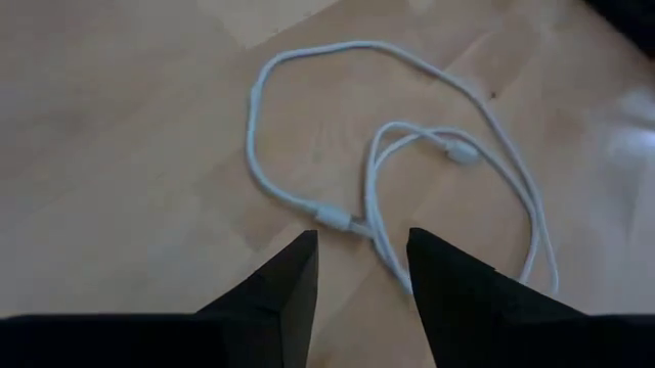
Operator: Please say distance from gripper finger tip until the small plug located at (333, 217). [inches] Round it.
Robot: About 2 inches straight-line.
